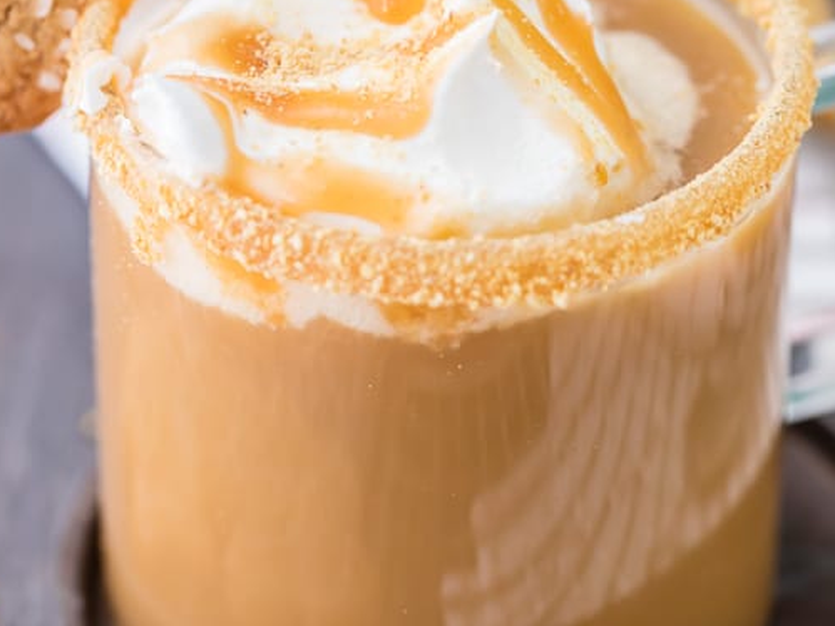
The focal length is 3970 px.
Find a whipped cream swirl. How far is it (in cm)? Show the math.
Pixel: (404, 71)
Opposite edges: (89, 64), (691, 92)
Span in the image = √((691 - 89)² + (92 - 64)²) = 603 px
Physical span ≈ 6.7 cm
Depth = focal length × physical span / span in the image = 3970 × 6.7 / 603 = 44.1 cm
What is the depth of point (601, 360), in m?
0.436
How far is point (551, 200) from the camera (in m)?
0.430
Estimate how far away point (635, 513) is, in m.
0.451
